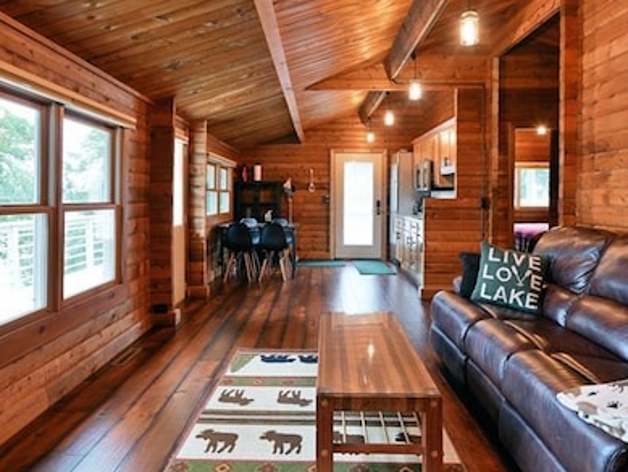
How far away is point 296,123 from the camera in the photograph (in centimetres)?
679

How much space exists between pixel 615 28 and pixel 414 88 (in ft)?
7.02

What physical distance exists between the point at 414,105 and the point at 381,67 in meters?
2.90

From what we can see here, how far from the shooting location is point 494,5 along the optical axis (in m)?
4.30

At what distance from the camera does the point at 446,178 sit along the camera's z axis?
20.8 ft

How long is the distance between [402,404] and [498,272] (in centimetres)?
152

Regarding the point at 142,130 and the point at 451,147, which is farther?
the point at 451,147

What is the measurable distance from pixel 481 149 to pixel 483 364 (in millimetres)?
3608

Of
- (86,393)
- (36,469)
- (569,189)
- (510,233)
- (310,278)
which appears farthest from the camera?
(310,278)

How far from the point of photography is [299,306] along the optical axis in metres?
5.08

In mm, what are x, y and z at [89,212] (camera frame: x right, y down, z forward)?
(-1580, -177, 3233)

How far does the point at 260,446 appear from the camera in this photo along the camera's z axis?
88.3 inches

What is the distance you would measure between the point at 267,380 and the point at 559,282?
6.49 feet

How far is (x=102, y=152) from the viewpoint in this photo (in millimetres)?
3444

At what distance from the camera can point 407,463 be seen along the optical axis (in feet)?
6.97

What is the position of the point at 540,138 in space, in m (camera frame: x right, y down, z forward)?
(3.45, -1.51, 6.83)

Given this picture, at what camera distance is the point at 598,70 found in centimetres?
321

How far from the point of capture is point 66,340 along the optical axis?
286 centimetres

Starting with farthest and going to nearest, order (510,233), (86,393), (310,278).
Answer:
(310,278) > (510,233) > (86,393)

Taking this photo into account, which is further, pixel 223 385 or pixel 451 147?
pixel 451 147

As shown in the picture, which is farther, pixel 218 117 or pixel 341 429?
pixel 218 117

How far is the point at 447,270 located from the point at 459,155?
1.37 meters

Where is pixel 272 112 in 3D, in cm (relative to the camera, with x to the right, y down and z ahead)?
(-59, -177, 636)
